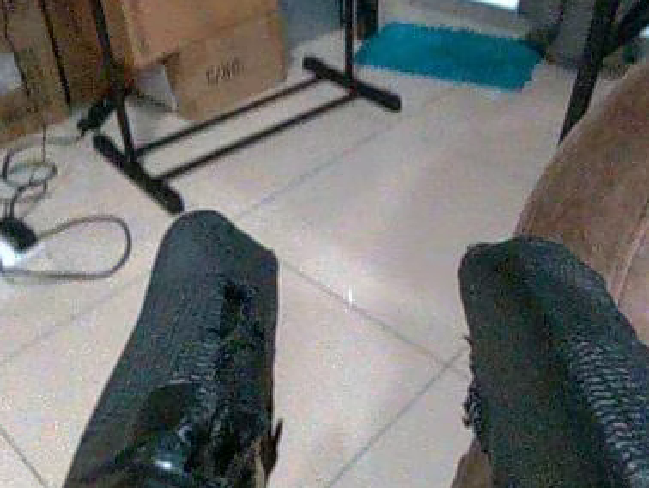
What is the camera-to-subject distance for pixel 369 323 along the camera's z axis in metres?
1.169

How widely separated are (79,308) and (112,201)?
302 millimetres

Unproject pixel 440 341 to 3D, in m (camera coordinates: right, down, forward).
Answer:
(0.185, 0.153, 1.134)

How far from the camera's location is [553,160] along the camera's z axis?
0.507 metres

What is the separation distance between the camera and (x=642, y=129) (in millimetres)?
475

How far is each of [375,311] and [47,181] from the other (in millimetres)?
803

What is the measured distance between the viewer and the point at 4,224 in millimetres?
1294

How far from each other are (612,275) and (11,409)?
93.3 cm

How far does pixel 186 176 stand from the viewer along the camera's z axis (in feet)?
4.975

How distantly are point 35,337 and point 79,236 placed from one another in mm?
257

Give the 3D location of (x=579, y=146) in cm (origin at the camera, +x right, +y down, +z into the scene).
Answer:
(18.0, -6.9, 49.2)

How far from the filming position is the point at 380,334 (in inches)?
45.37

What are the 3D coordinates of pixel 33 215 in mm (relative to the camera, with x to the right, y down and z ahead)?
(-598, -59, 1426)

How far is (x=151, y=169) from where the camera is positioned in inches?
59.76

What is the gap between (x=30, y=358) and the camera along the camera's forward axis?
3.765 ft

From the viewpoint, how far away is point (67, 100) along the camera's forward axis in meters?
1.691
